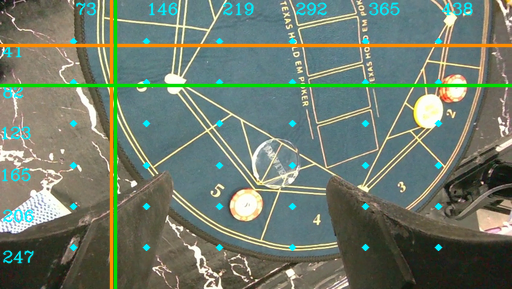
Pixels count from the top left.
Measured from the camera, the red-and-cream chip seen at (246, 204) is 32.1 cm away.
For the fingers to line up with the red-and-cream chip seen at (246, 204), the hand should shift 0.4 cm to the left.
